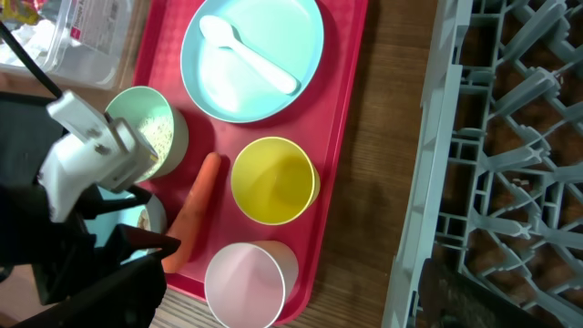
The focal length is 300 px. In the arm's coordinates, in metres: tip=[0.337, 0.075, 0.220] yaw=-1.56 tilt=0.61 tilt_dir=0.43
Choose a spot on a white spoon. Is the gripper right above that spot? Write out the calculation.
White spoon: pixel (250, 59)
Spot straight below the gripper: (348, 221)
Offset right in the picture ≈ -0.113 m
Offset up in the picture ≈ 0.190 m
Picture right, in the arm's axes = (cos(yaw), sin(yaw)) = (cos(-1.56), sin(-1.56)) = (0.011, -1.000)
Picture up, in the arm's axes = (-sin(yaw), cos(yaw)) = (1.000, 0.011)
Move = offset right × picture right + offset up × picture up = -0.113 × (0.011, -1.000) + 0.190 × (1.000, 0.011) = (0.189, 0.115) m
Target = tip + move = (0.337, 0.075) + (0.189, 0.115) = (0.526, 0.190) m
Distance to move = √(0.189² + 0.115²) = 0.221 m
Lined up (within 0.02 m)? 0.221 ≥ 0.02, so no
